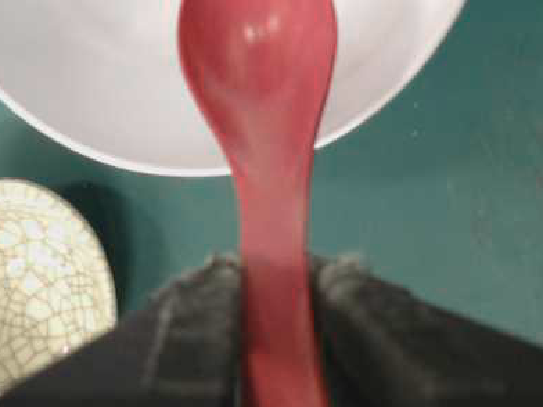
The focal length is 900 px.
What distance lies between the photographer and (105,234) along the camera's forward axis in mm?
311

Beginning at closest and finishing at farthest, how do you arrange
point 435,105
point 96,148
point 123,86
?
point 96,148 → point 123,86 → point 435,105

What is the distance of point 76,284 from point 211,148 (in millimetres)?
92

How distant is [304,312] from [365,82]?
0.112 m

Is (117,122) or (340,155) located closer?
(117,122)

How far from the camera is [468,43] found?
11.40 inches

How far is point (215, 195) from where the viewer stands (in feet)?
1.002

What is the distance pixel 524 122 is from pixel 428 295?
63 mm

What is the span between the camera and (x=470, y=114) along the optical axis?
29.3 cm

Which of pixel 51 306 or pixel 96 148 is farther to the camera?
pixel 51 306

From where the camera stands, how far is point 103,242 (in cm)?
31.2

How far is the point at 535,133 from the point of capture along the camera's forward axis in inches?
11.51

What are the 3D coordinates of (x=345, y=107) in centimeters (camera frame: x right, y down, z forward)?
(1.9, -2.5, 23.7)

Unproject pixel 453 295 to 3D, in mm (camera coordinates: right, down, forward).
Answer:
(60, 31, 302)

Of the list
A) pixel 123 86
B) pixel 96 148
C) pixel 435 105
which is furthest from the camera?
pixel 435 105

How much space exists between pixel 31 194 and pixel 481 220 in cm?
14.6

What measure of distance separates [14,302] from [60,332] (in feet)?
0.064

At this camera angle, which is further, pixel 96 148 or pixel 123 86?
pixel 123 86

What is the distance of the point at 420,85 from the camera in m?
0.293

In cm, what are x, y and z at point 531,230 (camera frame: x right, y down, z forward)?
(8.3, 0.9, 29.8)

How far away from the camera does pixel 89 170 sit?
1.012ft

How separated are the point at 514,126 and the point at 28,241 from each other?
16.5cm

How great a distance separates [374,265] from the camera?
303 millimetres
